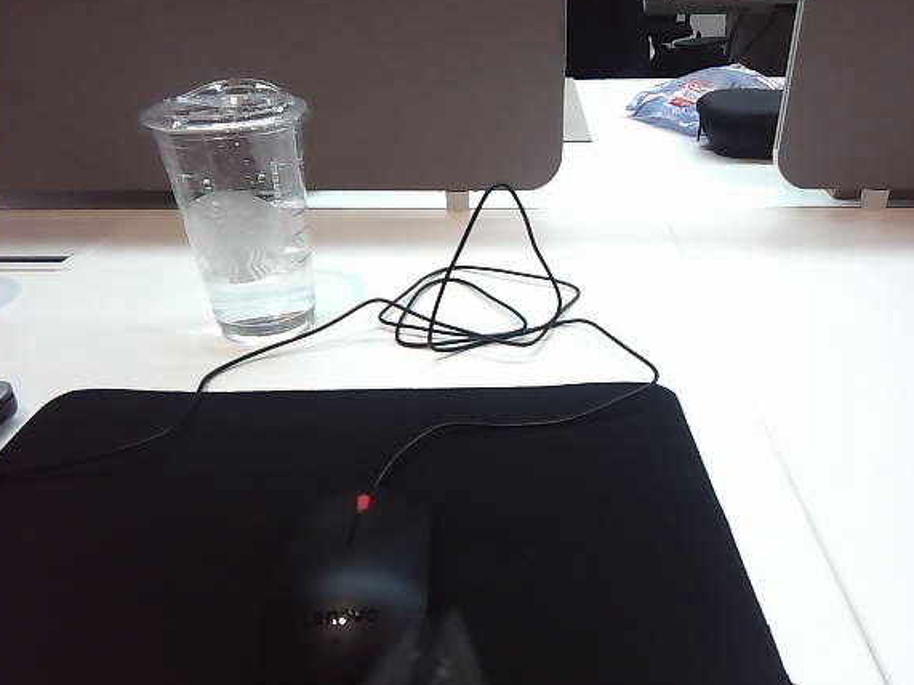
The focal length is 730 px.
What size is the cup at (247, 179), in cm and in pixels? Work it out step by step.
Real span: about 16.4 cm
Opposite edges: (211, 82), (304, 329)
Span in the image = sqrt((304 - 211)^2 + (329 - 82)^2) = 264 px
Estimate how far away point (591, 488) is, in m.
0.345
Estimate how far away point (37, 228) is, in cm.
68.2
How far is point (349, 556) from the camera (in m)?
0.269
